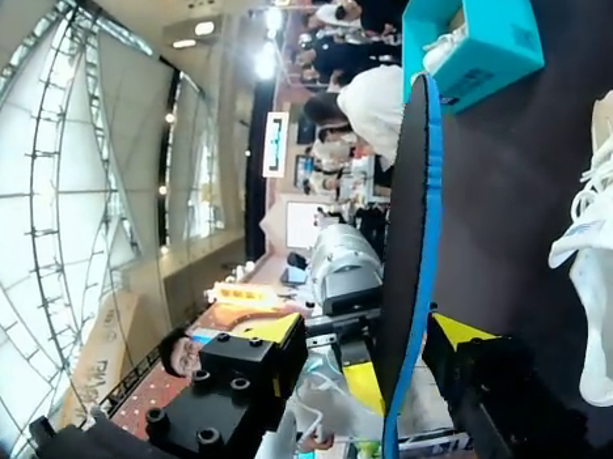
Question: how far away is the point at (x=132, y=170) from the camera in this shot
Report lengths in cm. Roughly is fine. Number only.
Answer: 447

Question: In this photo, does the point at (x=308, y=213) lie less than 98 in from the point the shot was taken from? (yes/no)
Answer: no

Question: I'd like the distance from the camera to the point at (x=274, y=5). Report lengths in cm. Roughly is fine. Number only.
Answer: 433

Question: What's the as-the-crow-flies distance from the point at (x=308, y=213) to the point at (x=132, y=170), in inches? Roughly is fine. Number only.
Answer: 149

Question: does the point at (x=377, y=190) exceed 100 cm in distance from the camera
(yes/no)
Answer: yes

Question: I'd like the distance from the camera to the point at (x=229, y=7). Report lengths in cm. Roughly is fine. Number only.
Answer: 432

